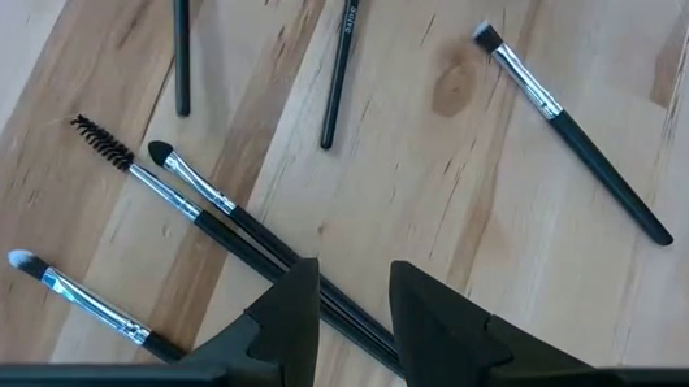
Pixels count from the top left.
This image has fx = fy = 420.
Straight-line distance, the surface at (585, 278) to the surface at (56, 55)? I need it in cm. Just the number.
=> 23.6
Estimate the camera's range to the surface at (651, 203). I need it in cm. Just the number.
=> 20.9
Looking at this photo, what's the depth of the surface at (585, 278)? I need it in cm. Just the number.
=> 19.4
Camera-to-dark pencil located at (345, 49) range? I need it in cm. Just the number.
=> 17.5
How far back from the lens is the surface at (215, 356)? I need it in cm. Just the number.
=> 5.7
